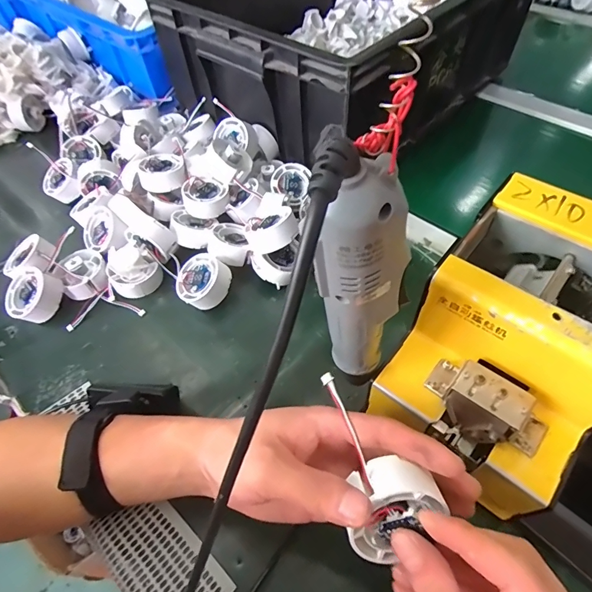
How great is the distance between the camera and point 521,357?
24.3 centimetres

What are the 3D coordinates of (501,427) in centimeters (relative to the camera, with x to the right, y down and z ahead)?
(12.7, 8.1, 24.3)

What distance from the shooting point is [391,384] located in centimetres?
27.7

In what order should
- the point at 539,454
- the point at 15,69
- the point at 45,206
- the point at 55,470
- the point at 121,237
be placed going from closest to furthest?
the point at 539,454
the point at 55,470
the point at 121,237
the point at 45,206
the point at 15,69

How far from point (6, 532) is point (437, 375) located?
32.5 cm

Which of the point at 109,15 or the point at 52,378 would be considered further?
the point at 109,15

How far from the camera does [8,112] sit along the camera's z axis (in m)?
0.618

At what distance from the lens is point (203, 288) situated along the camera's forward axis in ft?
1.316

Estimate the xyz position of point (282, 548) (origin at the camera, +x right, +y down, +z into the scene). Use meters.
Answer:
(-0.010, 0.183, 0.287)

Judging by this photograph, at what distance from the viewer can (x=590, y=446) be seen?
410 millimetres

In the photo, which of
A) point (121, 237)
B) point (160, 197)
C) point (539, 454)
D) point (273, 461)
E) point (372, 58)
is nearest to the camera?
point (273, 461)

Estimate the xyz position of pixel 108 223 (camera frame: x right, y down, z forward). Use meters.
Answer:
(-0.213, -0.083, 0.448)

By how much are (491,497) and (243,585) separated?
0.184m

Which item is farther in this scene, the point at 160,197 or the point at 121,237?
the point at 160,197

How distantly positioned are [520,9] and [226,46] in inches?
17.96

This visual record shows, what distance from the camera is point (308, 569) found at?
28.2 cm

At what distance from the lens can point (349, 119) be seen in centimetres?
40.7

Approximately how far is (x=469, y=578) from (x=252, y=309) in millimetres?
288

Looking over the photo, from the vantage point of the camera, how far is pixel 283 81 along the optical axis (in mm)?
449

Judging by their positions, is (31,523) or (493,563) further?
(31,523)

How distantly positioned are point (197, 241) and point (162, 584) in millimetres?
316

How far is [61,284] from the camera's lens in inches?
16.51

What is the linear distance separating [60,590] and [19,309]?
882mm
